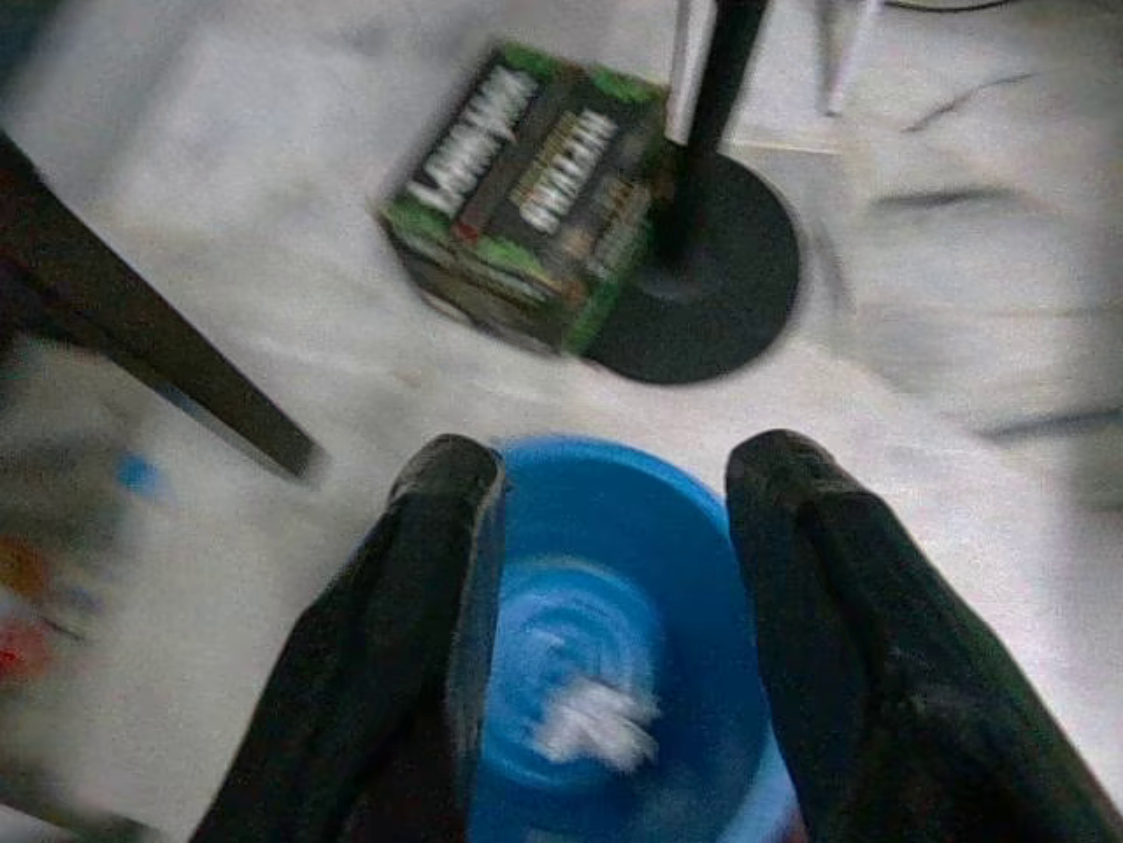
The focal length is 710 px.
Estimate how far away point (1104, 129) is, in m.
0.840
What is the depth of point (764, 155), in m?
0.810
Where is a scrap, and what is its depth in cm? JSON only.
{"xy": [590, 717], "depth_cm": 58.9}
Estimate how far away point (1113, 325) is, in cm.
77.9
